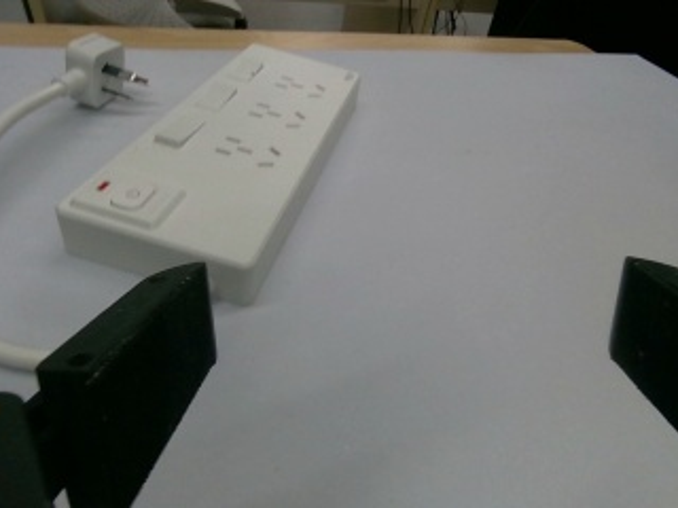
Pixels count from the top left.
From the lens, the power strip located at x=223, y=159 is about 23.6 cm away.
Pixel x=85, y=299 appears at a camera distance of 19.5 cm.
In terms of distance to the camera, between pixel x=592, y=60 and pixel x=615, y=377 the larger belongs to pixel x=592, y=60.
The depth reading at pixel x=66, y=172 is 24.8 cm.
